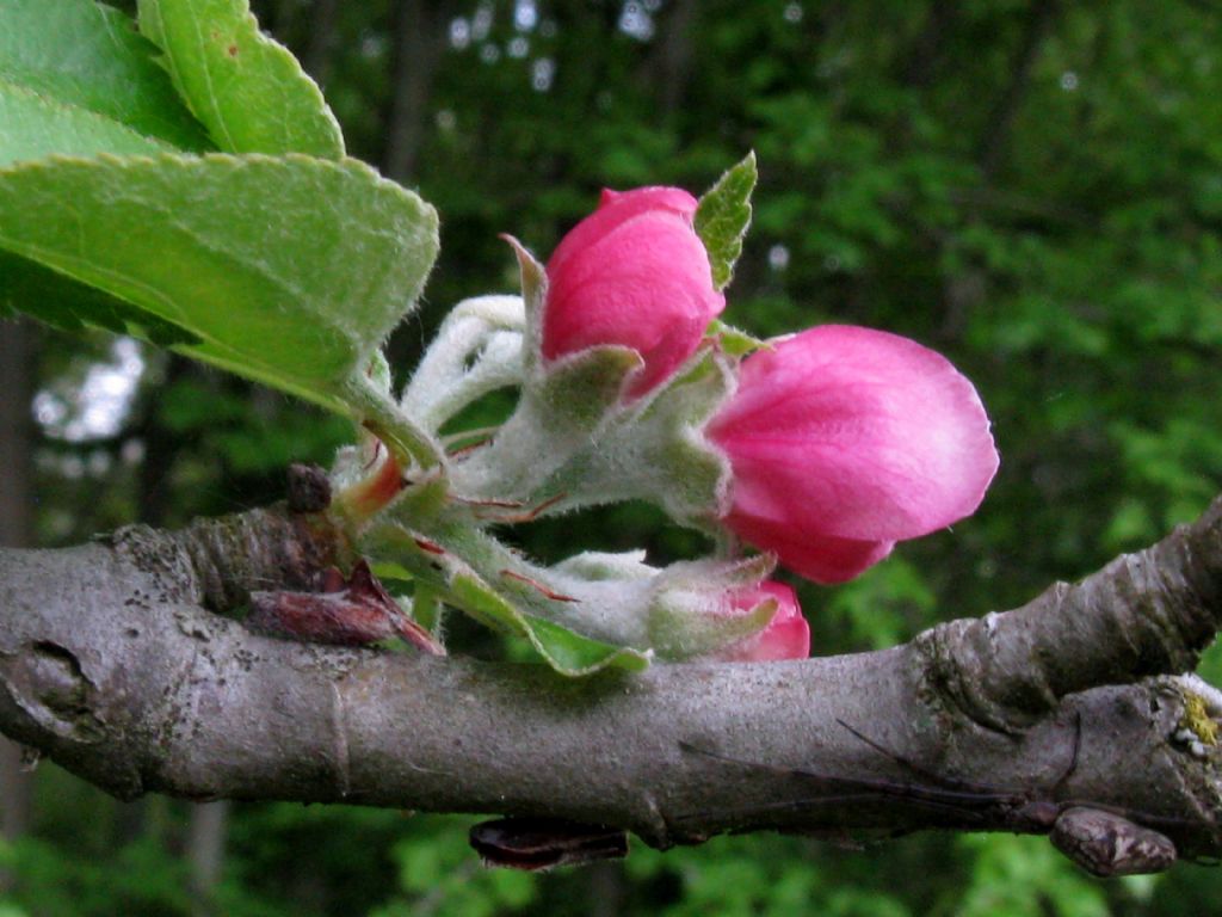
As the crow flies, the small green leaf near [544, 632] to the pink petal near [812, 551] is 2.0 cm.
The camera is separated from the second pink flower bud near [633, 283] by 12.3 cm.
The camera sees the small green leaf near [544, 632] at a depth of 12.2 cm.
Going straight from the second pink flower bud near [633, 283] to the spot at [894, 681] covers 2.8 cm.
